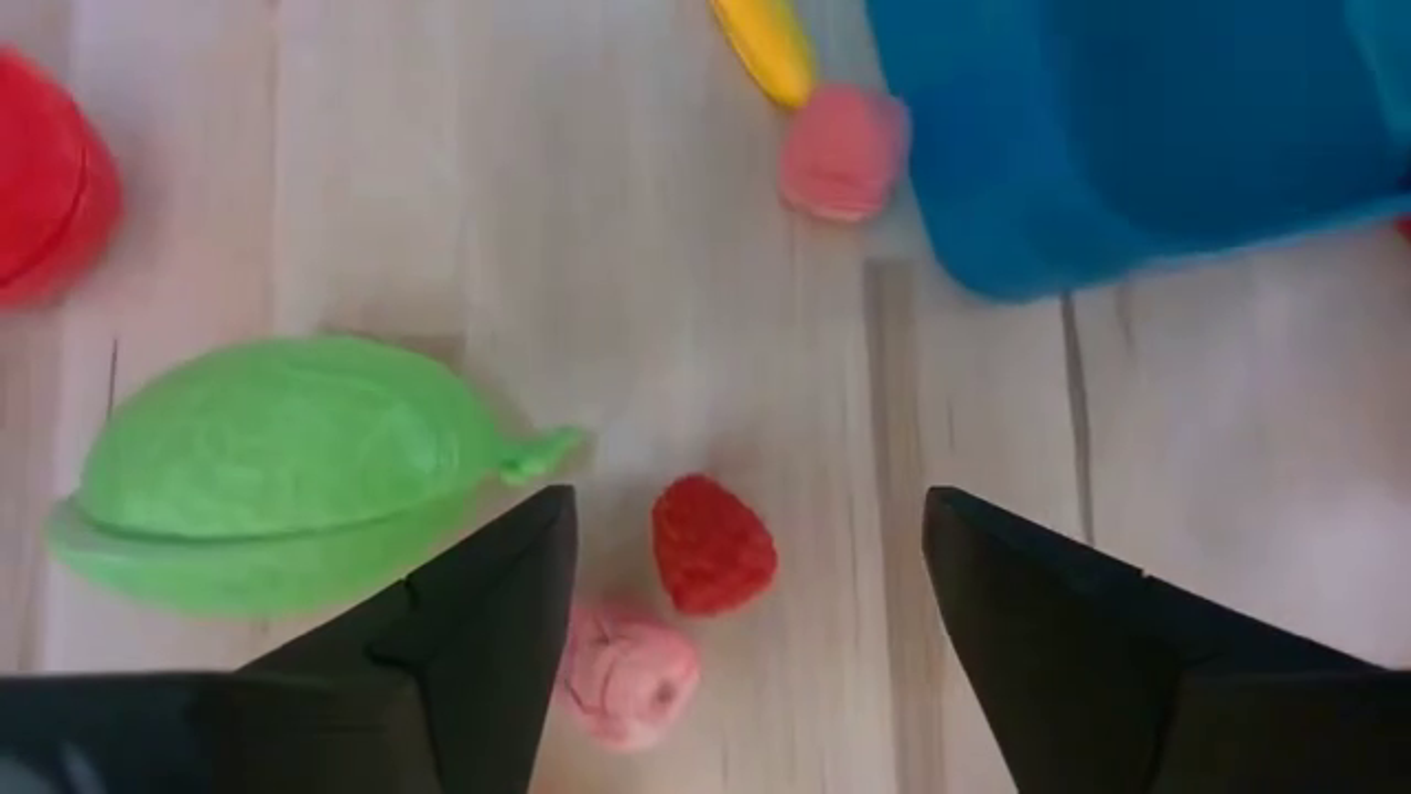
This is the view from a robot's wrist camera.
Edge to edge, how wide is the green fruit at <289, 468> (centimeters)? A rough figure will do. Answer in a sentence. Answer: Width-wise, the green fruit at <289, 468> comes in at 5 centimeters.
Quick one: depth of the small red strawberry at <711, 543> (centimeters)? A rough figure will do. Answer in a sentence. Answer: The range from the camera to the small red strawberry at <711, 543> is 14 centimeters.
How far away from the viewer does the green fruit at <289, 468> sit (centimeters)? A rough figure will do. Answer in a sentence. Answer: Along the camera's viewing axis, the green fruit at <289, 468> is 11 centimeters out.
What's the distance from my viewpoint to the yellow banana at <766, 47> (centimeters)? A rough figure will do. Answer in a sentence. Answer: The depth of the yellow banana at <766, 47> is 15 centimeters.
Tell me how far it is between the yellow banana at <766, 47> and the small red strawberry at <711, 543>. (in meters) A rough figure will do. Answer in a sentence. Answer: Measured in 3D, the distance from the yellow banana at <766, 47> to the small red strawberry at <711, 543> is 0.11 meters.
